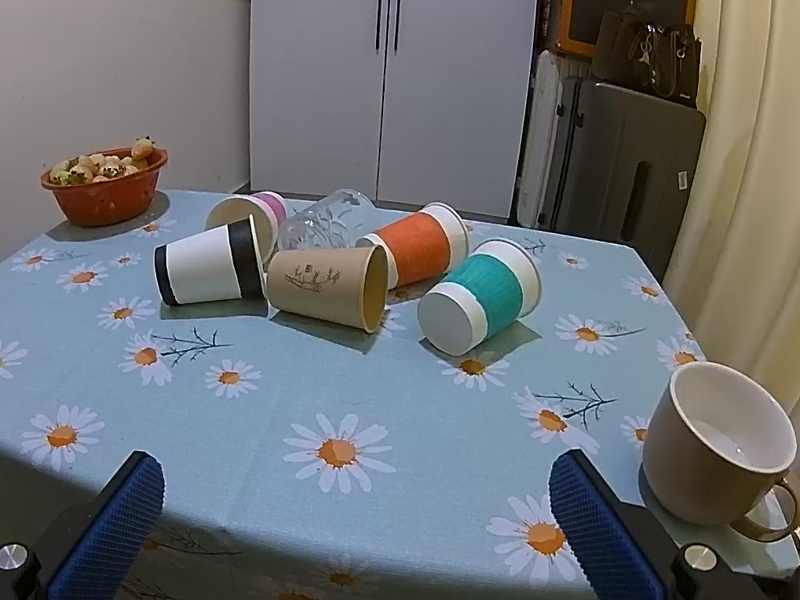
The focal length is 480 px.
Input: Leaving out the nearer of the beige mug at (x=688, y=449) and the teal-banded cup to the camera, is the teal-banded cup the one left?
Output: yes
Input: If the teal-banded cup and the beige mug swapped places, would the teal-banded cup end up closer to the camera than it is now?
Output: yes
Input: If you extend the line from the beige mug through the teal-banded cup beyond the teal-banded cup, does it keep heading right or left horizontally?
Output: left
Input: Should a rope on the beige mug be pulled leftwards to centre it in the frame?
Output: yes
